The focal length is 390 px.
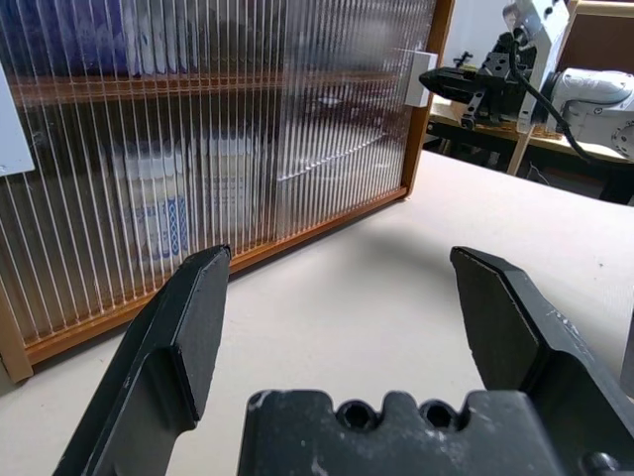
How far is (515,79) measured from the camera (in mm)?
347

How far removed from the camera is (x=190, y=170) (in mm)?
271

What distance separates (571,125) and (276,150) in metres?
0.262

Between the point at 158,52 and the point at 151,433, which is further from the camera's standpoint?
the point at 158,52

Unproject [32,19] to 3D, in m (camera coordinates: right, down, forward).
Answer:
(-0.132, -0.103, 0.180)

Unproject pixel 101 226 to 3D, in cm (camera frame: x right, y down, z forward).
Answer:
(-13.3, -0.8, 23.9)

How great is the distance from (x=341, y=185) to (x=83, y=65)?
259 mm

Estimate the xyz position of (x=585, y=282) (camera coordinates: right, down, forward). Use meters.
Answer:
(0.266, 0.043, 0.379)

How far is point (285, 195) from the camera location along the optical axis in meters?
0.353

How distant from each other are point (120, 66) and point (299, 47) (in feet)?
0.459

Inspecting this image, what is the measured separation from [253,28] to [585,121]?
0.291 meters

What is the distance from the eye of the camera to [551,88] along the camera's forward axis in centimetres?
34.3

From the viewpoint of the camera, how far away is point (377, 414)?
6.4 centimetres

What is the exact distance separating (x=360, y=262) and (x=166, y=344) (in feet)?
1.063

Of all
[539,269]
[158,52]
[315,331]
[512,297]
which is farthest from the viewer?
[539,269]

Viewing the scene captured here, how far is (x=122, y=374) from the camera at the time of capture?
0.206ft

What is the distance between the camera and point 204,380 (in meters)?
0.080

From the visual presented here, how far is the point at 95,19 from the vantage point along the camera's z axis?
0.198 metres

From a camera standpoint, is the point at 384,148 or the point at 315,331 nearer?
the point at 315,331

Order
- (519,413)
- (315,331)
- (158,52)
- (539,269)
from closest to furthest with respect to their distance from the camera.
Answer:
(519,413) < (158,52) < (315,331) < (539,269)

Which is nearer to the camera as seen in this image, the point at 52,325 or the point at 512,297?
the point at 512,297

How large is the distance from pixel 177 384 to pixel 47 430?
189 mm

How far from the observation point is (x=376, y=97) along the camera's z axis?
40.3cm
